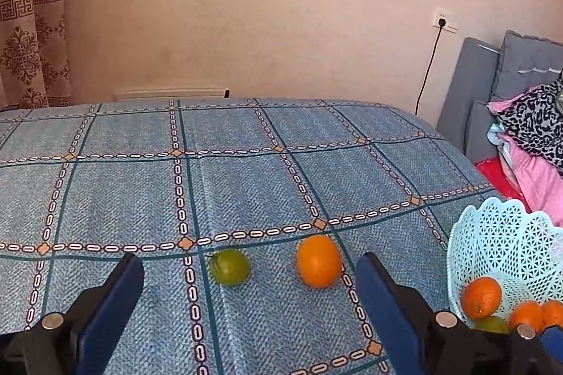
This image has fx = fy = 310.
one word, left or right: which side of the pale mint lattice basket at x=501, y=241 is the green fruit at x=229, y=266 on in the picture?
left
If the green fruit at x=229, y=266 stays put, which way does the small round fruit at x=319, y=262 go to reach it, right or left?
left
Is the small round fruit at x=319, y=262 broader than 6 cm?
nope
